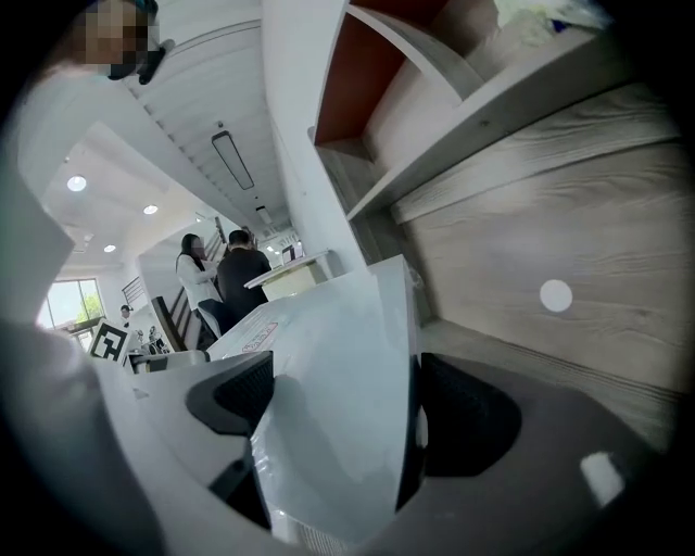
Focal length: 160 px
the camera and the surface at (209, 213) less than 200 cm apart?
No.

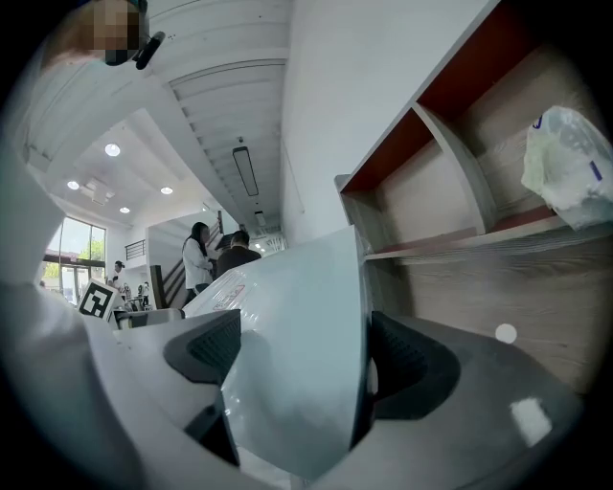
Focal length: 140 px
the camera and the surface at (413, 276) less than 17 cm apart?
No.

